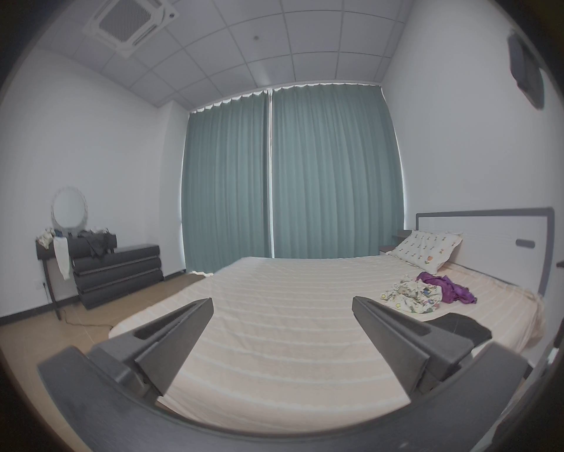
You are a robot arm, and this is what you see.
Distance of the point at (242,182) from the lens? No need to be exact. Roughly 2.1 m.
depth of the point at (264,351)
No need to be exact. Roughly 0.4 m.
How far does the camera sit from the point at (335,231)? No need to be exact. Roughly 1.9 m.
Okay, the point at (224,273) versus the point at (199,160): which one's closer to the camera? The point at (224,273).
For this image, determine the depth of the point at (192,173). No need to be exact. Roughly 2.2 m.
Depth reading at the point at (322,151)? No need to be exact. Roughly 1.8 m.
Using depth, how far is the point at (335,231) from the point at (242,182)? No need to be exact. Roughly 1.4 m.
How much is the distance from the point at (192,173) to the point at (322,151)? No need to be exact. Roughly 2.0 m.
